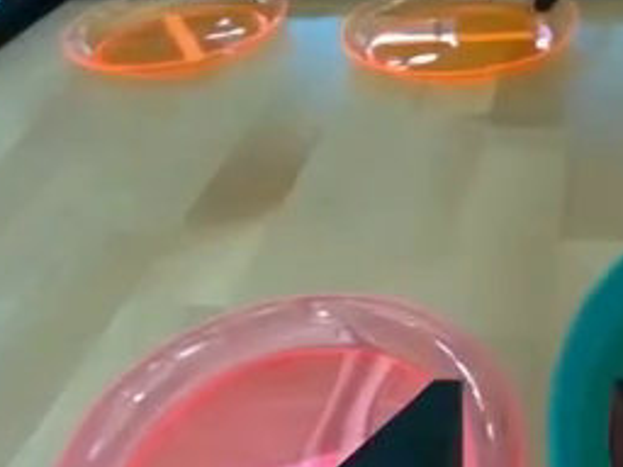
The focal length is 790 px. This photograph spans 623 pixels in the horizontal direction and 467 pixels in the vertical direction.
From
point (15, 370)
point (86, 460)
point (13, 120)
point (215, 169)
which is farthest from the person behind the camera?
point (13, 120)

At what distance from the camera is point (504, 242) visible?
35.8 centimetres

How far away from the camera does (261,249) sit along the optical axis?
1.269 ft

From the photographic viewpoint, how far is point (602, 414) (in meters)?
0.226

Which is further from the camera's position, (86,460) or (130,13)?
(130,13)

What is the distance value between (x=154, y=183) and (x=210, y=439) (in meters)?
0.195

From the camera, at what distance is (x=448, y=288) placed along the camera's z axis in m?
0.339

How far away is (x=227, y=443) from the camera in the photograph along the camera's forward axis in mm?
293

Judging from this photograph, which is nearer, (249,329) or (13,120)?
(249,329)

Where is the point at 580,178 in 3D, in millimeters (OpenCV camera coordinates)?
(137, -28, 386)

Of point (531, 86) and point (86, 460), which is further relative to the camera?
point (531, 86)

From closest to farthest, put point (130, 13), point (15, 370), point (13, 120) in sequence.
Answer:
point (15, 370), point (13, 120), point (130, 13)

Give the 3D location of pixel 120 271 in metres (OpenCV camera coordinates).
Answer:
(-0.087, 0.018, 0.393)

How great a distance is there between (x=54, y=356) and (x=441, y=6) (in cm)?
37.1

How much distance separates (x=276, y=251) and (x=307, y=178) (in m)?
0.063

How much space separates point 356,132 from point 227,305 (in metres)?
0.151

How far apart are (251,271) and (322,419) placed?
101mm

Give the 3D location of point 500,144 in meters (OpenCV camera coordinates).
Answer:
(0.104, -0.049, 0.426)

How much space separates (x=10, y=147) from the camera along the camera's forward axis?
0.518m

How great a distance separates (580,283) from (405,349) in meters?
0.082

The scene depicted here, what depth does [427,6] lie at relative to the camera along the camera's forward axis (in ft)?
1.896

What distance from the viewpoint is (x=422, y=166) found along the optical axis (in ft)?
1.381

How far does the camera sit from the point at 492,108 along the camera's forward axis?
46.0cm
